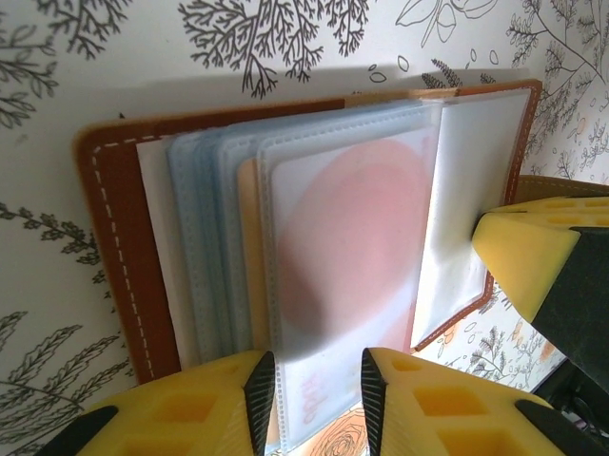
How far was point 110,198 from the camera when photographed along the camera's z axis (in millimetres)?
67

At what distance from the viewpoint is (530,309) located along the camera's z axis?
0.414ft

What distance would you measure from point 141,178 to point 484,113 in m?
0.11

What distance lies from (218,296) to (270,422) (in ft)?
0.14

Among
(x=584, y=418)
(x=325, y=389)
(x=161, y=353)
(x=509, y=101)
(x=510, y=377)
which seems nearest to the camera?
(x=161, y=353)

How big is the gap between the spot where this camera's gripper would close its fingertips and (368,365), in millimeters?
15

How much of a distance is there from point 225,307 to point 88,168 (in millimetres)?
40

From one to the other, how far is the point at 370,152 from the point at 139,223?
0.05 metres

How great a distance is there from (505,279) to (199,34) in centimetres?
12.7

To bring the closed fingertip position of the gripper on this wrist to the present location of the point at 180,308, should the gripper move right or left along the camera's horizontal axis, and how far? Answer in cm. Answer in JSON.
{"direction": "left", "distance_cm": 3.0}

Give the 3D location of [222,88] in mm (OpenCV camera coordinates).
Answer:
(-17, -28, 75)

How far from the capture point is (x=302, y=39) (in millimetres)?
82

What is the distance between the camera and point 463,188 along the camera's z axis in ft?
0.44

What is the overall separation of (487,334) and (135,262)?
0.685 ft

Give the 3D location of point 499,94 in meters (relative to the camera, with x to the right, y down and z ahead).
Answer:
(0.067, -0.047, 0.128)

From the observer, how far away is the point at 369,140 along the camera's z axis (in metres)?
0.09

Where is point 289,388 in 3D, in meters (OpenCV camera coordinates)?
(-0.005, 0.043, 0.099)

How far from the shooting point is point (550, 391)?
35.9cm

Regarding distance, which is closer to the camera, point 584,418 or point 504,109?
point 504,109

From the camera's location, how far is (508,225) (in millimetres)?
134

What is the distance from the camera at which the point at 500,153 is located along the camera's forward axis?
0.465 ft

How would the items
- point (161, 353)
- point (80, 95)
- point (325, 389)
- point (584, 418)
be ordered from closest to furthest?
point (80, 95), point (161, 353), point (325, 389), point (584, 418)

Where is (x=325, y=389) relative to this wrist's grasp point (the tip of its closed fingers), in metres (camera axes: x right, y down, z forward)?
(0.004, 0.013, 0.015)

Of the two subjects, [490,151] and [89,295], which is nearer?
[89,295]

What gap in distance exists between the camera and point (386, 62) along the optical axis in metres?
0.10

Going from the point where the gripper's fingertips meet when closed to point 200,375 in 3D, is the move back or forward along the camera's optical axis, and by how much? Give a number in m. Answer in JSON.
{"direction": "back", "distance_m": 0.019}

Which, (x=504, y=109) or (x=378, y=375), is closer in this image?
(x=378, y=375)
